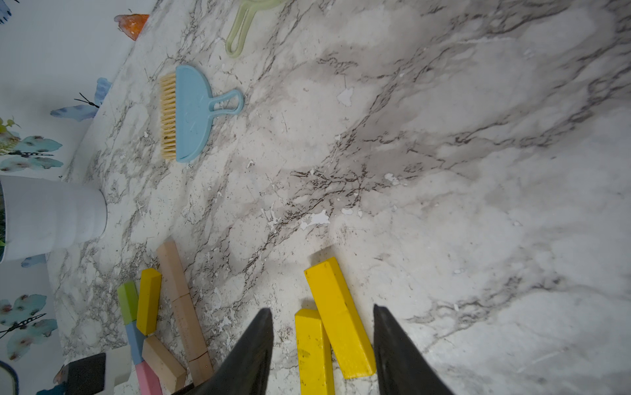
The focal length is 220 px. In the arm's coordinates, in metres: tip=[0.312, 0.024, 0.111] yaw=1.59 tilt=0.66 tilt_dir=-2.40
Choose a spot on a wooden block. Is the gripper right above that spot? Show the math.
Wooden block: pixel (160, 359)
Spot straight below the gripper: (375, 261)
Gap right in the picture ≈ -0.311 m
Gap up in the picture ≈ -0.171 m
Picture right, in the arm's axes = (cos(yaw), sin(yaw)) = (cos(1.59), sin(1.59)) = (-0.019, 1.000)
Picture up, in the arm's axes = (-sin(yaw), cos(yaw)) = (-1.000, -0.019)
Move = gap right * picture right + gap up * picture up = -0.311 * (-0.019, 1.000) + (-0.171) * (-1.000, -0.019) = (0.177, -0.308) m
Target = tip + move = (0.312, 0.024) + (0.177, -0.308) = (0.489, -0.284) m
Distance to move = sqrt(0.177^2 + (-0.308)^2) = 0.355 m
Lined up (within 0.02 m)? 0.355 >= 0.02, so no
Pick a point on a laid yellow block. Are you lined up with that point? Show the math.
Laid yellow block: pixel (312, 340)
Spot straight below the gripper: (375, 261)
Gap right in the picture ≈ -0.054 m
Gap up in the picture ≈ -0.072 m
Picture right, in the arm's axes = (cos(yaw), sin(yaw)) = (cos(1.59), sin(1.59)) = (-0.019, 1.000)
Picture up, in the arm's axes = (-sin(yaw), cos(yaw)) = (-1.000, -0.019)
Move = gap right * picture right + gap up * picture up = -0.054 * (-0.019, 1.000) + (-0.072) * (-1.000, -0.019) = (0.073, -0.053) m
Target = tip + move = (0.312, 0.024) + (0.073, -0.053) = (0.385, -0.029) m
Distance to move = sqrt(0.073^2 + (-0.053)^2) = 0.090 m
Lined up (within 0.02 m)? 0.090 >= 0.02, so no
